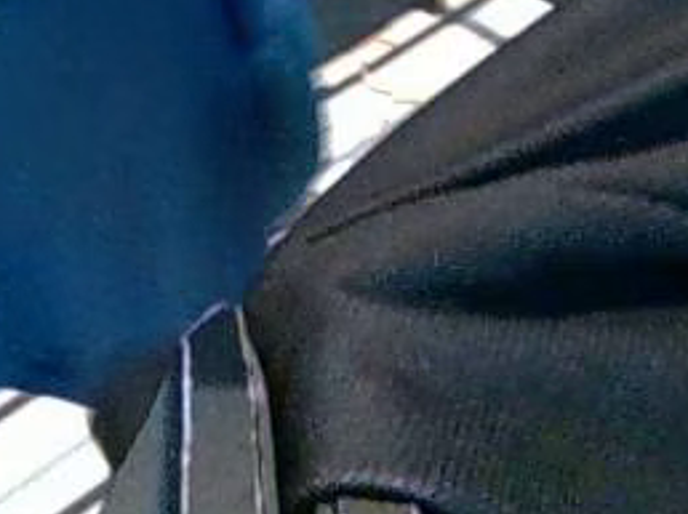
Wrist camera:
### Depth to the point at (436, 145), please.
The point at (436, 145) sits about 12cm away.

### Measure the point at (262, 355) to the point at (436, 145), straight line.
I'd say 3cm.

### At what distance from the camera does the point at (238, 398) appear?
9cm or so.

